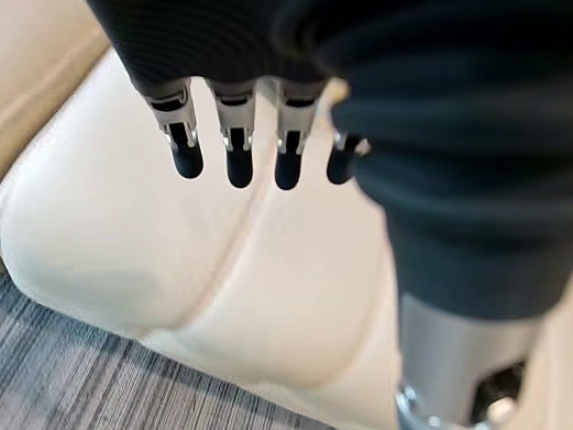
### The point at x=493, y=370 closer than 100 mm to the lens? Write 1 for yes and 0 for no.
1

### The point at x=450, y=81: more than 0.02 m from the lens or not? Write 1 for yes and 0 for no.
1

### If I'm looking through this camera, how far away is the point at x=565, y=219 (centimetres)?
4.7 cm.

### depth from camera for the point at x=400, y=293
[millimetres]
68 mm.

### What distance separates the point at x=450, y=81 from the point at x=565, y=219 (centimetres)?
2.5 cm.

